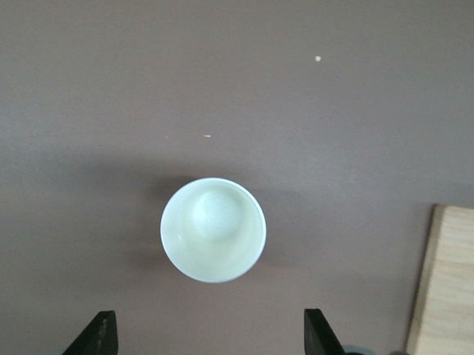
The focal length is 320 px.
What distance along the pointing axis separates the jaws from the white cup at (213, 222)? A rough figure will do.
=> Still 6 inches.
